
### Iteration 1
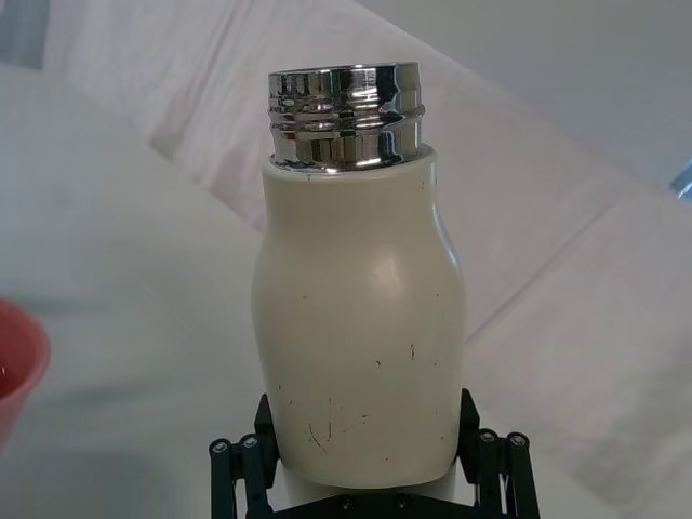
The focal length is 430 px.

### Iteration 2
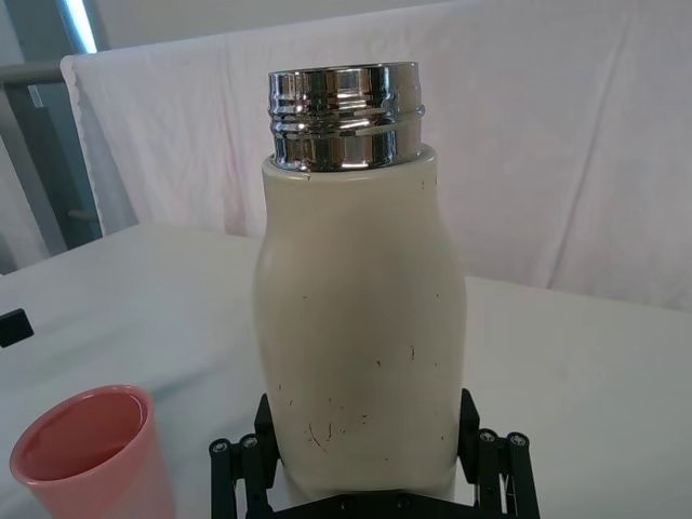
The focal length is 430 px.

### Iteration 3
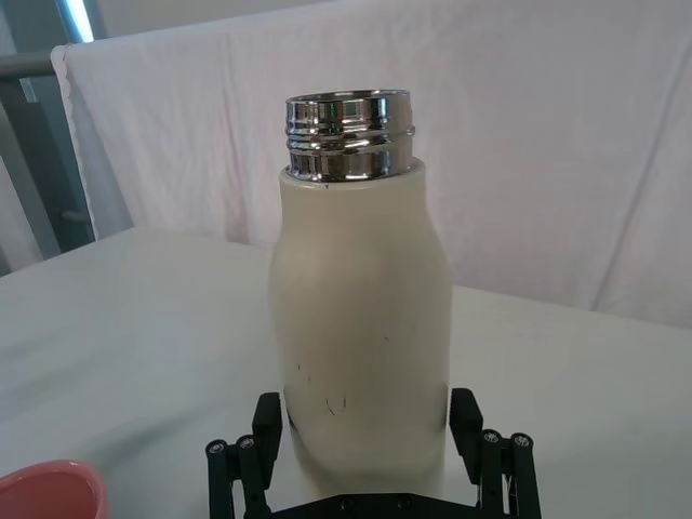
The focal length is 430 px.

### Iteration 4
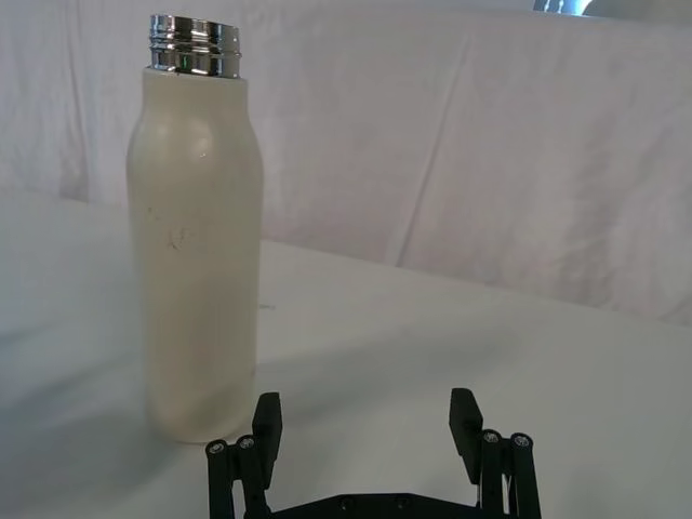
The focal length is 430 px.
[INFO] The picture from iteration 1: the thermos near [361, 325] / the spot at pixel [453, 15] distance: 61.1 centimetres.
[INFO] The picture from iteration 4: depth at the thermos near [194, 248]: 19.7 centimetres.
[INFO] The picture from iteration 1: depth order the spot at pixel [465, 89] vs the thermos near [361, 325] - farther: The spot at pixel [465, 89].
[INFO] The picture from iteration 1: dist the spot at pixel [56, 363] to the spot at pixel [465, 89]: 48.1 centimetres.
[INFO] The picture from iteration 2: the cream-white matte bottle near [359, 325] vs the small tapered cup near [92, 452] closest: The cream-white matte bottle.
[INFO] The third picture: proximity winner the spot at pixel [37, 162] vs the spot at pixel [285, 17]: The spot at pixel [285, 17].
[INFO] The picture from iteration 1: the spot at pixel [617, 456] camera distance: 50.8 centimetres.
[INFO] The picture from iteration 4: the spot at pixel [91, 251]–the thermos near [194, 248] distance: 35.9 centimetres.
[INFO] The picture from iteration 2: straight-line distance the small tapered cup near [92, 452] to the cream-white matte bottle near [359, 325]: 23.1 centimetres.
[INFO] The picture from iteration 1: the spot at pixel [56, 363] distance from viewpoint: 25.9 centimetres.
